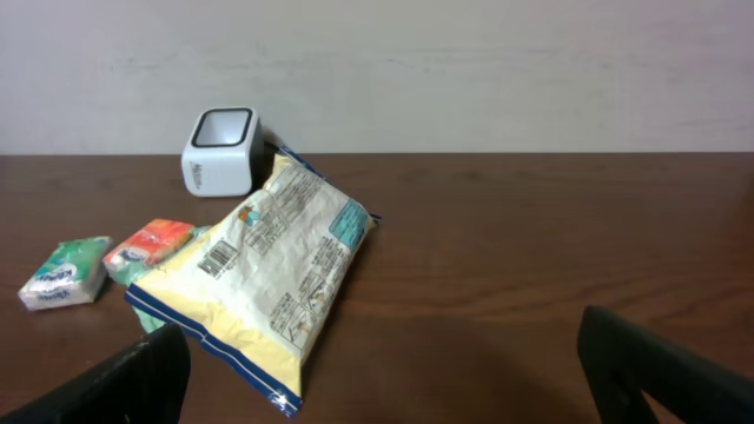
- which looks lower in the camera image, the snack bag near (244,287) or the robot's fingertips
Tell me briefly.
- In the camera image, the robot's fingertips appear lower than the snack bag near (244,287).
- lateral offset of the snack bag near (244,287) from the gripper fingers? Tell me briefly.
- About 8.8 centimeters to the left.
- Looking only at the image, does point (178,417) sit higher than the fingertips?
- No.
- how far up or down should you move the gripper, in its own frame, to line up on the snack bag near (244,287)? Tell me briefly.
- It's 8.3 centimeters down in the gripper's frame.
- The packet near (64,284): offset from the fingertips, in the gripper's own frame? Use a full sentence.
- Move the gripper 26.9 centimeters to the left, 12.3 centimeters down and 19.7 centimeters forward.
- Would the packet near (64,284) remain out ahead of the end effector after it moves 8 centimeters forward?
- yes
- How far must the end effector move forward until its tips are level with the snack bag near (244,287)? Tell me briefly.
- 13.9 centimeters forward.
